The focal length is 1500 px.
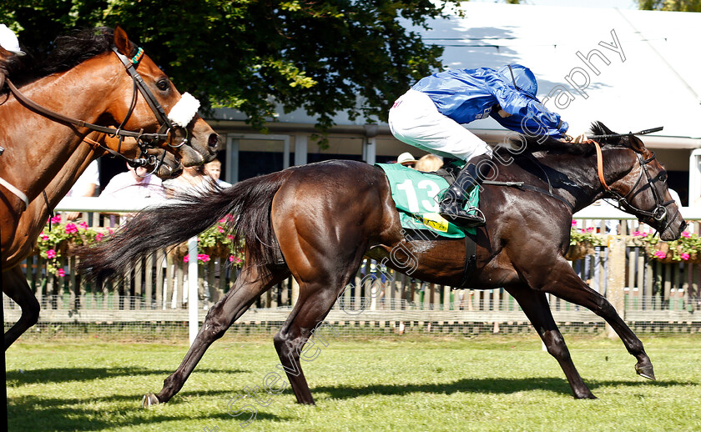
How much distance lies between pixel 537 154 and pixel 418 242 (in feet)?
4.55

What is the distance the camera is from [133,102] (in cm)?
773

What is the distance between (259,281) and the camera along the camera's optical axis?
30.6 ft

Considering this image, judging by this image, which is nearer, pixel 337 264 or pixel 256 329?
pixel 337 264

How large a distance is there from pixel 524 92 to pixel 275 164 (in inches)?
603

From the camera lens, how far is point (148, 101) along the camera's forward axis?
7762 mm

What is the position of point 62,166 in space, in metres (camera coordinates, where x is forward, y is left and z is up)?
(7.62, 1.46, 0.25)

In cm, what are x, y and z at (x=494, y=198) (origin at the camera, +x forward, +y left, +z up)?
(937, -90, 11)

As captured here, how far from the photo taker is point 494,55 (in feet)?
82.6

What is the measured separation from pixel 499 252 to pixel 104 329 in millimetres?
5685

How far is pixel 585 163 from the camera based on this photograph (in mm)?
10094

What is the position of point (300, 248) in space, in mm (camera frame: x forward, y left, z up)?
(8734, 294, -187)

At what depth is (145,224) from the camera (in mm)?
9078

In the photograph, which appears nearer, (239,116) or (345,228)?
(345,228)

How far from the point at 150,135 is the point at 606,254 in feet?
26.5

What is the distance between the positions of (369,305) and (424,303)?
54 centimetres

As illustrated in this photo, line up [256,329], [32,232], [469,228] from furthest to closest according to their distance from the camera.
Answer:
1. [256,329]
2. [469,228]
3. [32,232]

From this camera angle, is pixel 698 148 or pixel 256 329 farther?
pixel 698 148

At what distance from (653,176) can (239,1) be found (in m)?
8.01

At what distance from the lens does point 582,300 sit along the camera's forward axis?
9383mm

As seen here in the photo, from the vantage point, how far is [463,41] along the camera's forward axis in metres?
25.7

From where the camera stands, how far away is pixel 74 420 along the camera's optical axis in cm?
809

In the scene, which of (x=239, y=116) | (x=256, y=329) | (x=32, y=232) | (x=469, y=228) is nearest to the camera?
(x=32, y=232)
